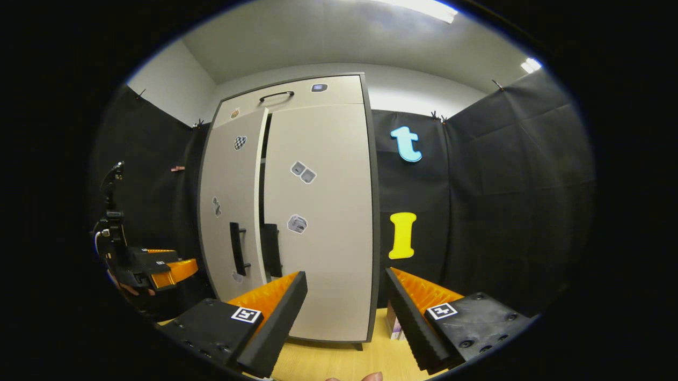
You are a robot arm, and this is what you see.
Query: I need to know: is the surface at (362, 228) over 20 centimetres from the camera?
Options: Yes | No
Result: Yes
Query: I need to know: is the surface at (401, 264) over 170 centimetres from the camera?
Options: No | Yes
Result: No
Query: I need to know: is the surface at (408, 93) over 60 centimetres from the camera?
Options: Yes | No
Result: Yes
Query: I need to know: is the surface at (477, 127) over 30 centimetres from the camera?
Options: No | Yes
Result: Yes
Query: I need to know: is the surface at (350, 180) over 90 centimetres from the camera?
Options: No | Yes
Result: No
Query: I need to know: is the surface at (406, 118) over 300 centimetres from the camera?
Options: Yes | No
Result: No
